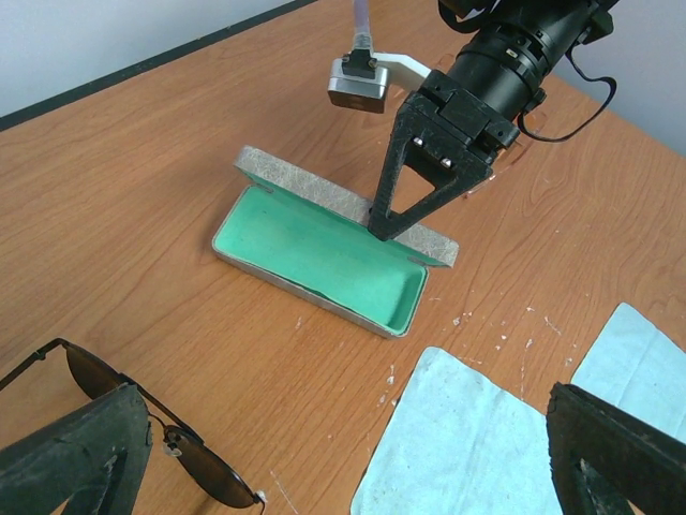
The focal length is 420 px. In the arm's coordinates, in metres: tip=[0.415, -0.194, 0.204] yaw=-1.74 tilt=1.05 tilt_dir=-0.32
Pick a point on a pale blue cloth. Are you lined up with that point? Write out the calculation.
Pale blue cloth: pixel (463, 447)
Spot straight below the gripper: (266, 494)
Gap right in the image ≈ 0.137 m
Gap up in the image ≈ 0.031 m
Image right, in the arm's axes = (cos(yaw), sin(yaw)) = (cos(-1.74), sin(-1.74)) = (-0.168, -0.986)
Image up, in the arm's axes = (-sin(yaw), cos(yaw)) = (0.986, -0.168)
Move = gap right × image right + gap up × image up = 0.137 × (-0.168, -0.986) + 0.031 × (0.986, -0.168) = (0.008, -0.140) m
Target = tip + move = (0.415, -0.194) + (0.008, -0.140) = (0.423, -0.334) m
Distance to move = √(0.008² + (-0.140)²) = 0.140 m
Lined up (within 0.02 m)? 0.140 ≥ 0.02, so no
